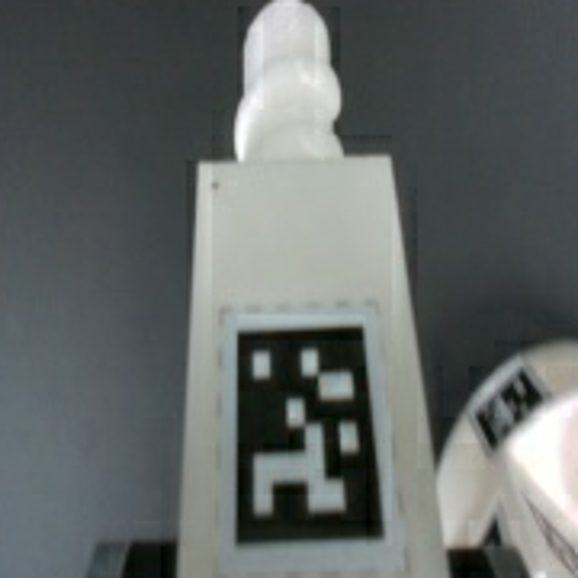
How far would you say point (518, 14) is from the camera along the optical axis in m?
0.188

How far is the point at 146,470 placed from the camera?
0.710 ft

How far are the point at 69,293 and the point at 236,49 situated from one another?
0.088 metres

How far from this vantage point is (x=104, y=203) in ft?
0.652

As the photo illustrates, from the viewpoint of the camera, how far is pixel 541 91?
0.192 meters

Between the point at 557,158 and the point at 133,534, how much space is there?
19.3 cm

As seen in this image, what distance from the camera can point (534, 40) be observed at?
18.9 centimetres

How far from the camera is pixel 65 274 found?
0.204 m

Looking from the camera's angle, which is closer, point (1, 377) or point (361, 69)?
point (361, 69)

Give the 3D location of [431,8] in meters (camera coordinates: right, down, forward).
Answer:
(0.051, -0.057, 0.187)

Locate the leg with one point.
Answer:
(303,341)

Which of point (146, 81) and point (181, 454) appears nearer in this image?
point (146, 81)

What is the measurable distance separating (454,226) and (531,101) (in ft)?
0.120

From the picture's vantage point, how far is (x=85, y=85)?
7.55 inches

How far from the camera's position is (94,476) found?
0.217 m

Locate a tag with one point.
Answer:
(573, 547)

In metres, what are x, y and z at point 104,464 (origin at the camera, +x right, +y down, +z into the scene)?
(-0.080, 0.043, 0.216)

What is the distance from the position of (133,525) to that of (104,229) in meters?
0.075

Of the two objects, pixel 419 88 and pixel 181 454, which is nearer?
pixel 419 88
